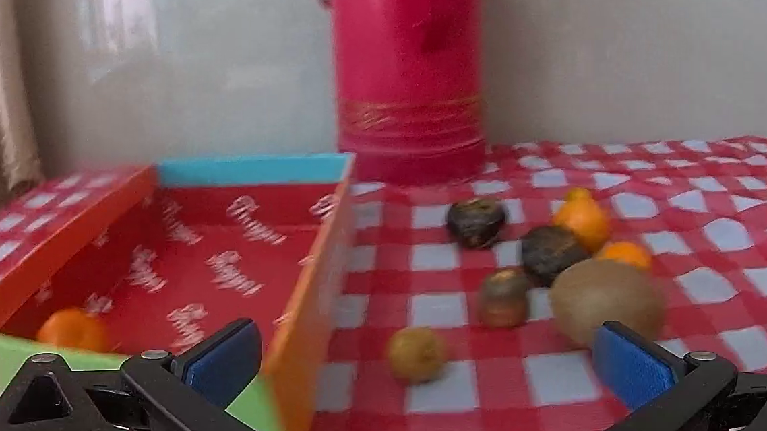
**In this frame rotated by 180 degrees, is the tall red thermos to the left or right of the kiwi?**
Right.

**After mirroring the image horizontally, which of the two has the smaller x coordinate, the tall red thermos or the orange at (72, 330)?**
The tall red thermos.

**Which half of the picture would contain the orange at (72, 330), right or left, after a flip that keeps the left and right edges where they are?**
Left.

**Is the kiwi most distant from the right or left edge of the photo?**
Left.

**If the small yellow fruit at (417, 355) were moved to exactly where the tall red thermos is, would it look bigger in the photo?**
No.

